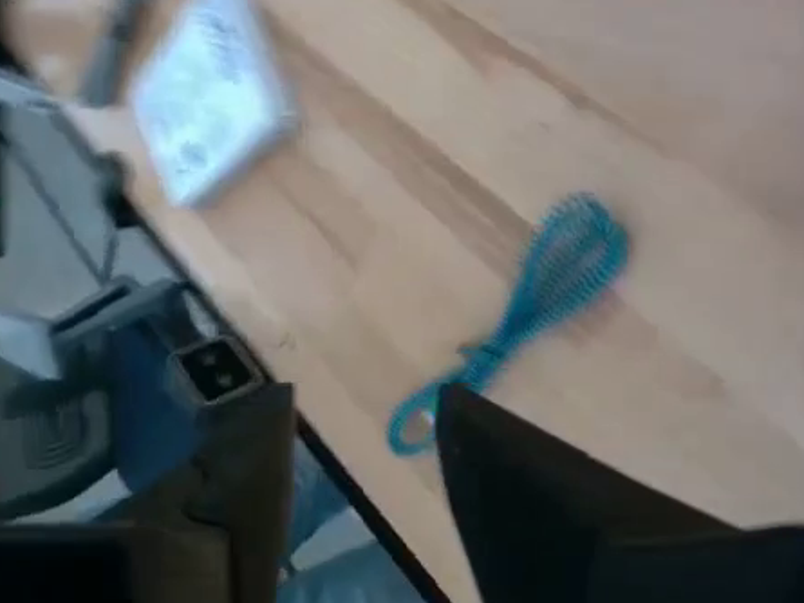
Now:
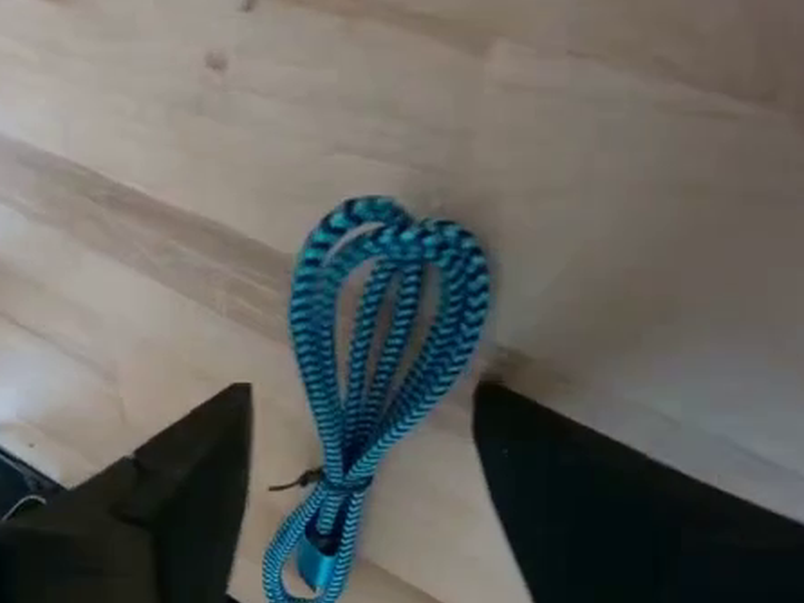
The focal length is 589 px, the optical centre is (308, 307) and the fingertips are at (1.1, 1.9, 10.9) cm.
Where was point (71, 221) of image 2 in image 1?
[400, 167]
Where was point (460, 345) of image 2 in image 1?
[593, 286]
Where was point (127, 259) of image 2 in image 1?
[423, 199]
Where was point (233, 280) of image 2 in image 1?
[486, 227]
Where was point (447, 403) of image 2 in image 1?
[570, 318]
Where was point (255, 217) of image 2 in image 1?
[518, 197]
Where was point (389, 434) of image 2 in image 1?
[529, 330]
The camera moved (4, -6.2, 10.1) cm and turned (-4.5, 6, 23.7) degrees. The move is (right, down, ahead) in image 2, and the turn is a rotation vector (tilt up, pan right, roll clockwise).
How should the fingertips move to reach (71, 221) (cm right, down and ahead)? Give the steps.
Same point in image 1: (400, 167)
Lens distortion: small
Corrected for the turn = (400, 167) rotated by (4.5, -6, -23.7) degrees = (266, 106)
Disparity in x = 266 - 71 = 195 px
Pixels from centre = 266 - 308 = -42 px
Depth = (focal length × move right - pixels from centre × move ahead) / disparity = (589 × 4 - (-42) × 10.1) / 195 = (2356 - (-424.2)) / 195 = 2780.2 / 195 = 14.3 cm
Right of the camera = (x - centre x) × depth / focal length = (71 - 308) × 14.3 / 589 = -5.8 cm
Down from the camera = (y - centre y) × depth / focal length = (221 - 307) × 14.3 / 589 = -2.1 cm
Offset = (right, down, depth) - fingertips = (-5.8, -2.1, 14.3) - (1.1, 1.9, 10.9) = (-6.9, -4.0, 3.4) cm
Between the fingers? no
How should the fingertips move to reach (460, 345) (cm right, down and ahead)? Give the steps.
Same point in image 1: (593, 286)
Lens distortion: small
Corrected for the turn = (593, 286) rotated by (4.5, -6, -23.7) degrees = (485, 145)
Disparity in y = 145 - 345 = -200 px
Pixels from centre = 145 - 307 = -162 px
Depth = (focal length × move down - pixels from centre × move ahead) / disparity = (589 × (-6.2) - (-162) × 10.1) / (-200) = (-3651.8 - (-1636.2)) / (-200) = -2015.6 / (-200) = 10.1 cm
Right of the camera = (x - centre x) × depth / focal length = (460 - 308) × 10.1 / 589 = 2.6 cm
Down from the camera = (y - centre y) × depth / focal length = (345 - 307) × 10.1 / 589 = 0.7 cm
Offset = (right, down, depth) - fingertips = (2.6, 0.7, 10.1) - (1.1, 1.9, 10.9) = (1.5, -1.2, -0.8) cm
Between the fingers? maybe
